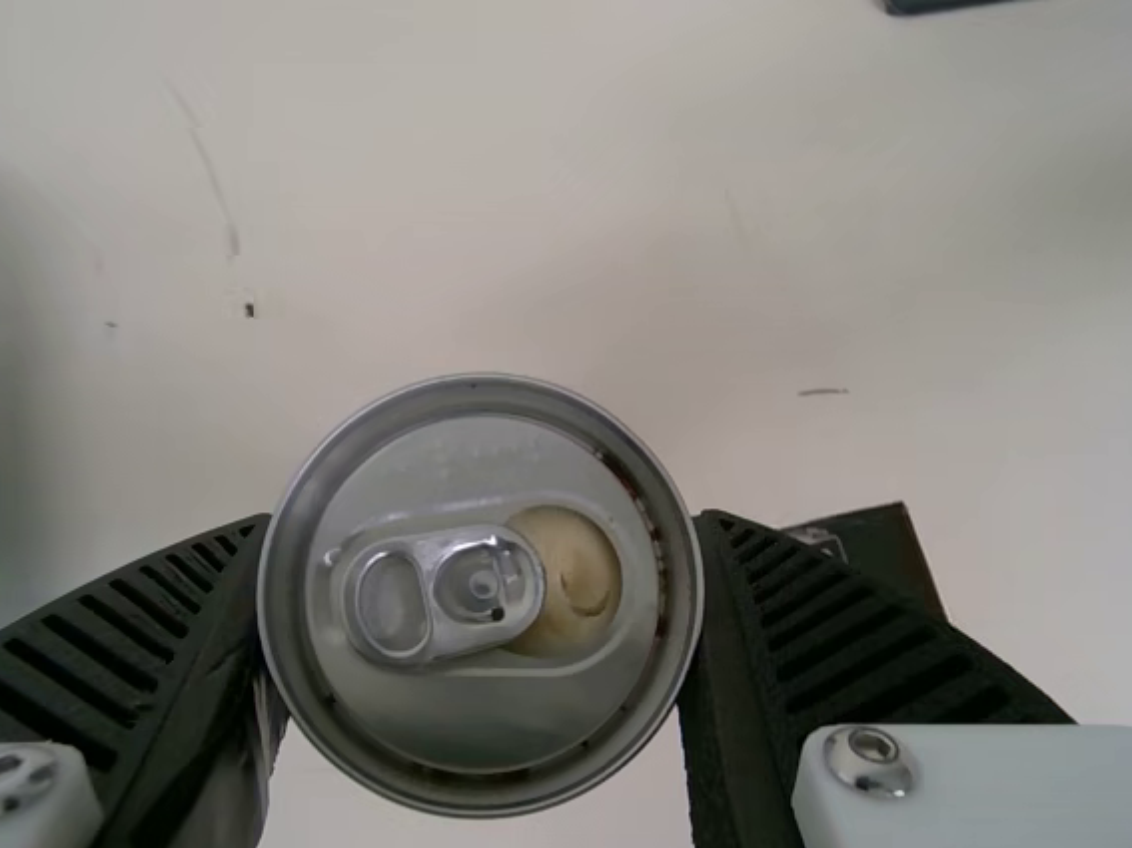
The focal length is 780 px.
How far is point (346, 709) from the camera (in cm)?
9.9
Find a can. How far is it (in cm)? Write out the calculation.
Location: (482, 579)
Opposite edges: (381, 793), (579, 397)
Size in the image = √((579 - 381)² + (793 - 397)²) = 443 px
True size ≈ 5.7 cm
Distance = focal length · true size / size in the image = 780 · 5.7 / 443 = 10.0 cm
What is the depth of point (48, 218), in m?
0.345
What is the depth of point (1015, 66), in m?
0.415
